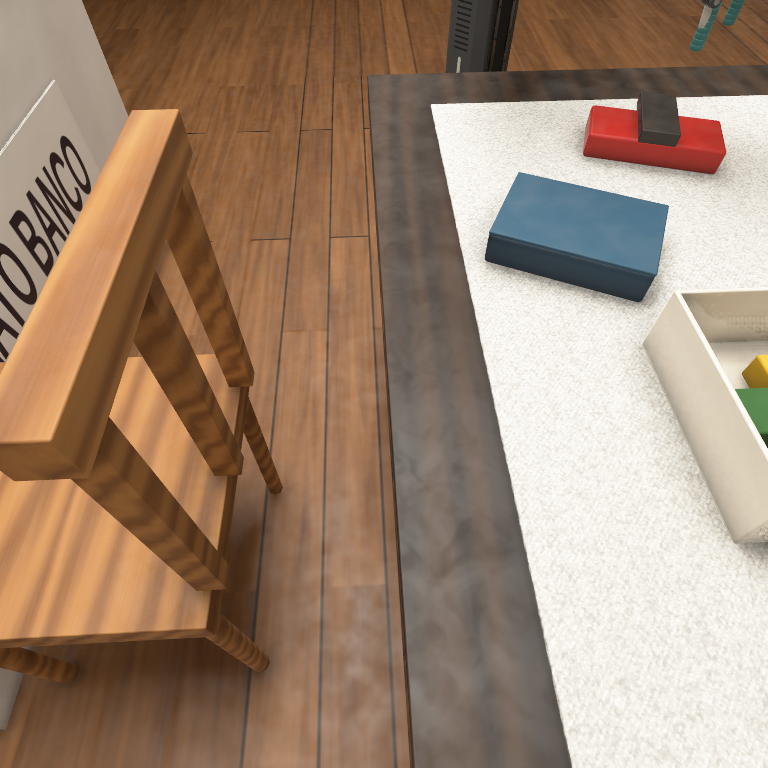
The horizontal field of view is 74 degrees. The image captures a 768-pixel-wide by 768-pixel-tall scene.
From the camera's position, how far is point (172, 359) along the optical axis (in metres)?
0.529

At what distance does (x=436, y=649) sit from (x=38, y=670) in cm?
90.3

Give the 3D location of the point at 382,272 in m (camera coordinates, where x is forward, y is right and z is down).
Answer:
(0.605, -0.002, -0.132)

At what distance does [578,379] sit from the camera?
1.647 feet

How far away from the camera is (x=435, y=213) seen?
67.3 cm

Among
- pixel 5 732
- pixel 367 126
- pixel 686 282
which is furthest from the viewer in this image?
pixel 367 126

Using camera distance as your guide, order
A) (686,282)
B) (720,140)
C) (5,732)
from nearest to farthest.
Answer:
(686,282) < (720,140) < (5,732)

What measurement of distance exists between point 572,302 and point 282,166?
1.838m

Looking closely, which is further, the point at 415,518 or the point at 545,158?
the point at 545,158

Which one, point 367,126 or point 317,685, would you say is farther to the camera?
point 367,126

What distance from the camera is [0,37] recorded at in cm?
102.6

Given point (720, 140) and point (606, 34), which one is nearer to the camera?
point (720, 140)

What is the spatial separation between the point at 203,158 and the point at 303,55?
1059 millimetres

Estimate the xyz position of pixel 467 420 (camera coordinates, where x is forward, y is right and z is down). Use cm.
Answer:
(48.3, 7.9, 3.4)

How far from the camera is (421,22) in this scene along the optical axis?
2.993 meters

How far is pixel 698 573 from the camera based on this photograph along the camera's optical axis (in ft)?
1.285

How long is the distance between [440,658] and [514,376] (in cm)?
26.2

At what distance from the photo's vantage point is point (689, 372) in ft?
1.482

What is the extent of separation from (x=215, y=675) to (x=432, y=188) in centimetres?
98.9

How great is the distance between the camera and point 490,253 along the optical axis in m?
0.590

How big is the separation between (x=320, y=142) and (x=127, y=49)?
1.483 metres

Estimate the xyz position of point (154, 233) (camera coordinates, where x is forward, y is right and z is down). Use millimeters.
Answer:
(459, -206, -135)

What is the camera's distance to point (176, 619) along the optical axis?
2.070 feet
